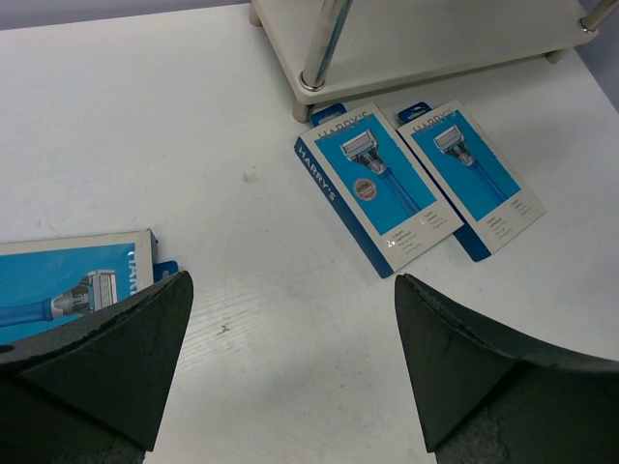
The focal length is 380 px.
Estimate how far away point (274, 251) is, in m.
0.42
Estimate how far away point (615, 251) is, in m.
0.52
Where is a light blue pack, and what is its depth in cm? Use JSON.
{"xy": [366, 171], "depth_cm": 43.7}
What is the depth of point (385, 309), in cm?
42.4
